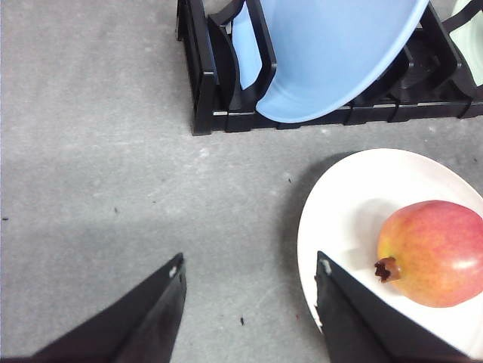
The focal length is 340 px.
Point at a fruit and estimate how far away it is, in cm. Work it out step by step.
Pixel: (430, 247)
Opposite edges: (429, 201), (429, 305)
Span in pixels = 305 - 201 = 104 px
Actual span: about 7.3 cm
Distance = focal length * actual span / span in pixels = 340 * 7.3 / 104 = 23.9 cm
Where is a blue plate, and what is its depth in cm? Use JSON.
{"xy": [334, 45], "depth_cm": 26.6}
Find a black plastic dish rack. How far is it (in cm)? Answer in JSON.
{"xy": [428, 83], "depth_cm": 34.1}
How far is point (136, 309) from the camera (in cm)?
8.5
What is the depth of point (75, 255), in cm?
24.5
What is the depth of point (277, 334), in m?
0.26
